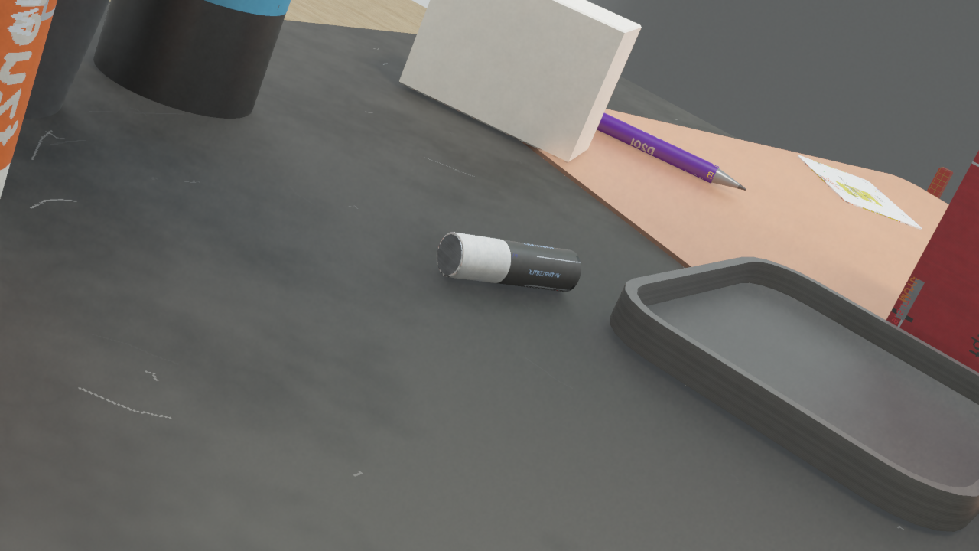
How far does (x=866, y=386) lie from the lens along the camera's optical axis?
47.7 centimetres

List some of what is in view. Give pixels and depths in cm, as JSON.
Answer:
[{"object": "tray", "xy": [822, 375], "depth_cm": 46.9}, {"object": "battery", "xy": [508, 262], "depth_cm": 43.2}]

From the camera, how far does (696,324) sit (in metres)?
0.465

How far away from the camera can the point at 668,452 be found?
14.64 inches

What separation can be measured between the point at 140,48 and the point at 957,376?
324 millimetres

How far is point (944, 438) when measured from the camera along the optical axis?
458 mm

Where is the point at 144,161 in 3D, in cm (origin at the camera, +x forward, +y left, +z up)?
(41.8, 10.6, 3.5)

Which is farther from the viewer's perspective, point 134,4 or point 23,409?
point 134,4

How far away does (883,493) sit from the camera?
0.388 m

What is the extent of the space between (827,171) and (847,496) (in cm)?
49.0

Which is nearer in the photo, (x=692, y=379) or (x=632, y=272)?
(x=692, y=379)

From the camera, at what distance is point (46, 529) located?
238 millimetres

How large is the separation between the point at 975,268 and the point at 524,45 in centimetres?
21.7

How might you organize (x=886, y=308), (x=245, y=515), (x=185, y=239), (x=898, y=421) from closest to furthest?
1. (x=245, y=515)
2. (x=185, y=239)
3. (x=898, y=421)
4. (x=886, y=308)

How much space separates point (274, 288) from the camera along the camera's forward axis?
369 millimetres

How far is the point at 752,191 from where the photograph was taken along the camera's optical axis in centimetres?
71.4

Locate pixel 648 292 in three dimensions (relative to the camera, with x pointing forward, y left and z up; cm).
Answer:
(45.8, -5.4, -0.6)

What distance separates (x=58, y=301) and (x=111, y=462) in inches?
2.54
